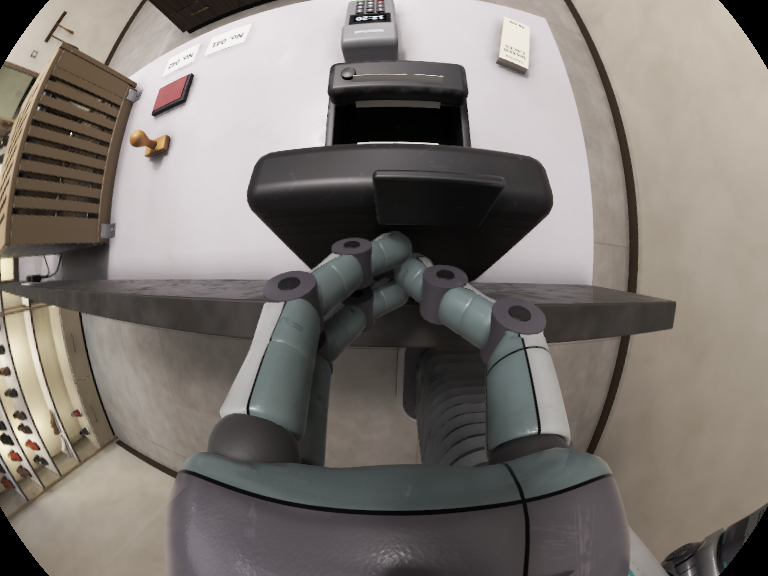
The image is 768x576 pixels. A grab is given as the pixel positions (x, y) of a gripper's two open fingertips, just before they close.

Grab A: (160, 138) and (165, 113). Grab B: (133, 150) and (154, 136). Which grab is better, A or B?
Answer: B

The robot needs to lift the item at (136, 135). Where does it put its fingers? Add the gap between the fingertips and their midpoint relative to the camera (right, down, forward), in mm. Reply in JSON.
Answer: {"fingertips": [[140, 154], [145, 130]], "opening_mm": 48, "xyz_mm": [-423, -256, 278]}

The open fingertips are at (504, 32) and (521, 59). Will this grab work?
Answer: No

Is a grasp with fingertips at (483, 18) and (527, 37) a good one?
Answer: No

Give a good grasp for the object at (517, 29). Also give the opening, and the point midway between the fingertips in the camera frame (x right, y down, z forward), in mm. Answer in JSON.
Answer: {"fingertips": [[493, 37], [531, 53]], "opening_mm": 72, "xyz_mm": [219, -412, 279]}

